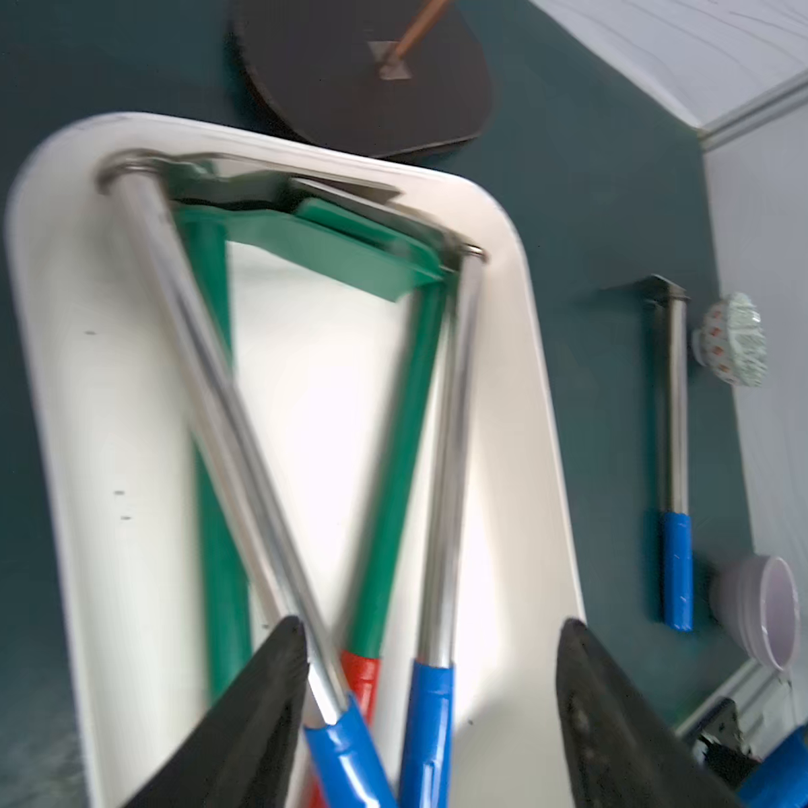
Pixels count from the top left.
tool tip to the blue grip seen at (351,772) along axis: 1.7 in
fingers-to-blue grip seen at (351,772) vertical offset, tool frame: 5.6 in down
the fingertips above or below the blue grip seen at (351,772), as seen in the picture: above
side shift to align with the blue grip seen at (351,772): 1.4 in left
